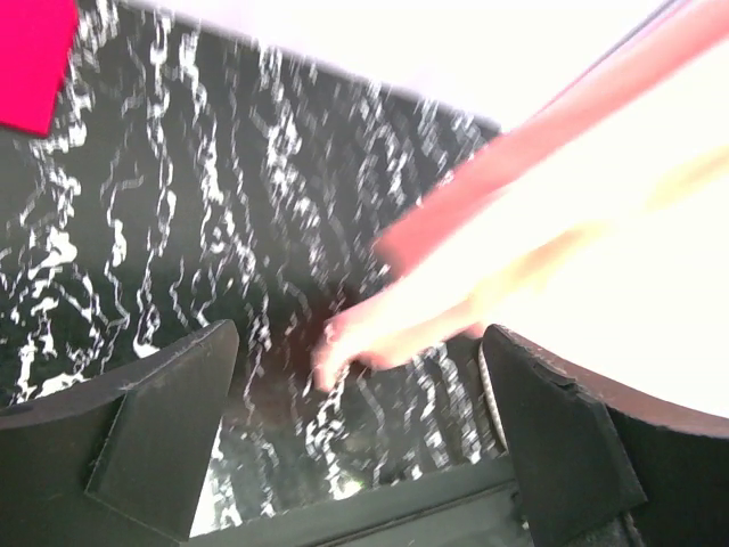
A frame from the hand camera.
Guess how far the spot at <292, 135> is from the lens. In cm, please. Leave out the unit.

68.9

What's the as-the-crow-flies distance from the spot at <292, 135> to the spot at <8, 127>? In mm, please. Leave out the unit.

351

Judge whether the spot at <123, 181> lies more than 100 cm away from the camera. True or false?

false

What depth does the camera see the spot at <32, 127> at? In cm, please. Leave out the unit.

48.0

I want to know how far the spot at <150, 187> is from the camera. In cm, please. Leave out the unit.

52.7

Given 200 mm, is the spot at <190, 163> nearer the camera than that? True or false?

false

